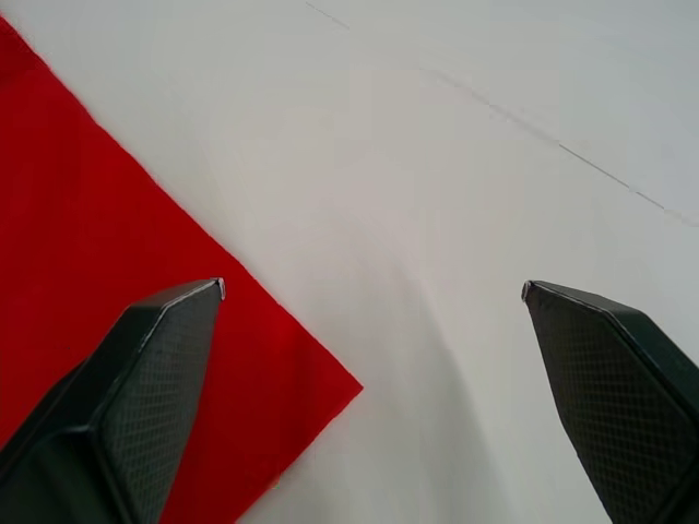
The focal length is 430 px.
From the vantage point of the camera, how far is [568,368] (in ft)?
0.265

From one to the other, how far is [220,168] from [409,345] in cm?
9.1

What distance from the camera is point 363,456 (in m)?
0.109

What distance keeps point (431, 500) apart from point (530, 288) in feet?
0.190

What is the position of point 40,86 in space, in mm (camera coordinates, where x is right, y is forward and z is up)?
(-123, 169, 69)

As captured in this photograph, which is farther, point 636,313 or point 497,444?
point 497,444

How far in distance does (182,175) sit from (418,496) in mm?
125

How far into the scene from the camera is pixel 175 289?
0.086 meters

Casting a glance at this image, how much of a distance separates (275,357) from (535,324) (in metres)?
0.070

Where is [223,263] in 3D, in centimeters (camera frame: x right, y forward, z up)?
(-4.0, 13.6, -0.2)

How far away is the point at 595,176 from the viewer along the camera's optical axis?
0.556 feet

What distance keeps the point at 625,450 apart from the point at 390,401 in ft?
0.204

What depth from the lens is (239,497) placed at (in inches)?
3.99

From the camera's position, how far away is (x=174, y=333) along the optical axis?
0.235 feet

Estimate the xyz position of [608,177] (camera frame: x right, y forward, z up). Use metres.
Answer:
(0.104, 0.170, 0.033)

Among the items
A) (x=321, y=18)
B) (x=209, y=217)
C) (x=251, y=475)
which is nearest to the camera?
(x=251, y=475)

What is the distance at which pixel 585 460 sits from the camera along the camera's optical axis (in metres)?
0.075

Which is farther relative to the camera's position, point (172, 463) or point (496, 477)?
point (496, 477)

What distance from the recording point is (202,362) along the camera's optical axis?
8.8 centimetres

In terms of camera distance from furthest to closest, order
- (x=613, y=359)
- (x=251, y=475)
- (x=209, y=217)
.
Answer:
1. (x=209, y=217)
2. (x=251, y=475)
3. (x=613, y=359)

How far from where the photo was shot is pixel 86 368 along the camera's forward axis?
60mm

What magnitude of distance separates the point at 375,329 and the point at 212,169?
8.2 centimetres
